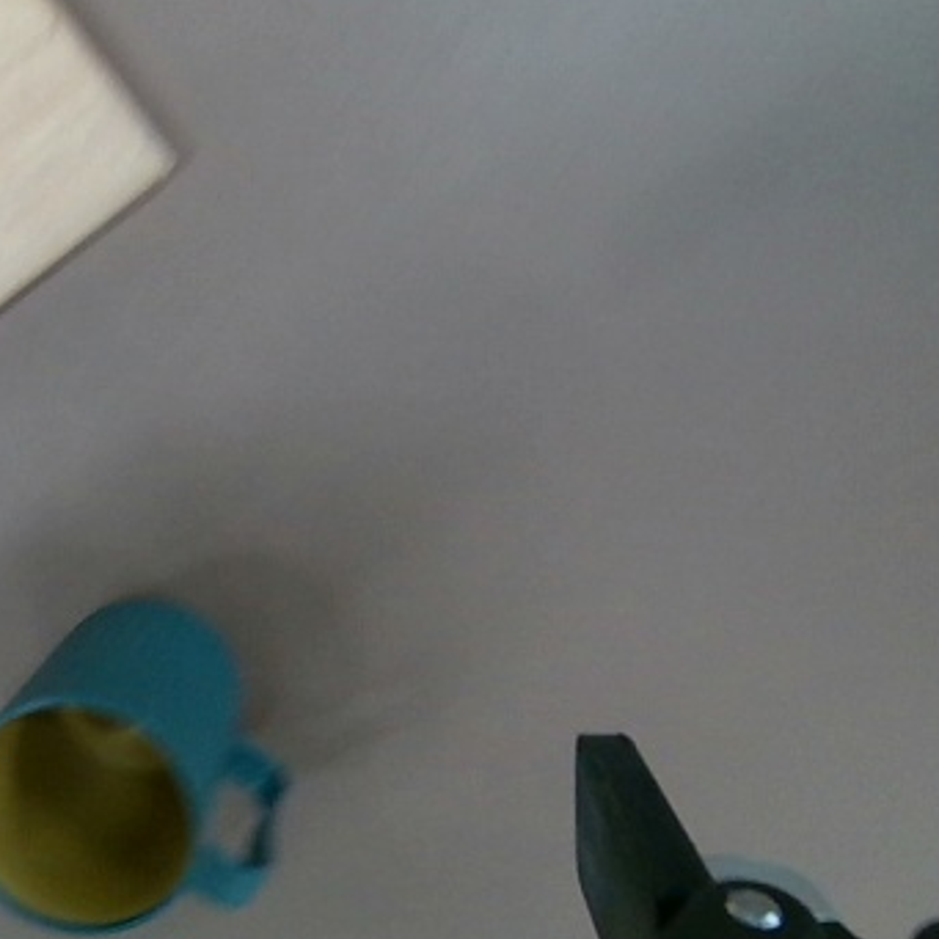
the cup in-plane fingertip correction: 8.2 cm to the left / 12.9 cm down
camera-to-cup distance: 40.7 cm
